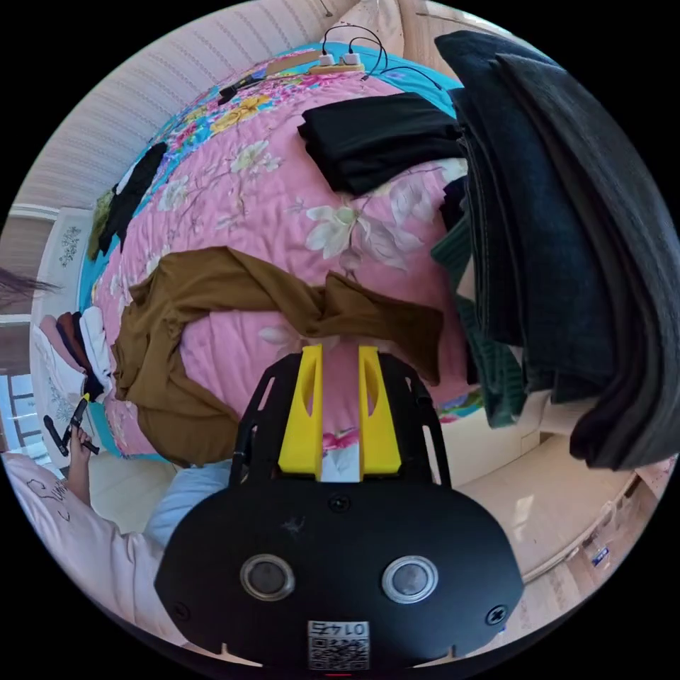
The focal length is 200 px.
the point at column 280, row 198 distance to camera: 27 cm.
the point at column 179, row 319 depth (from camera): 30 cm.
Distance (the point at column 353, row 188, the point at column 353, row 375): 26 cm.
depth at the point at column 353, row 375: 26 cm.
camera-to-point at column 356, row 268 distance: 25 cm.
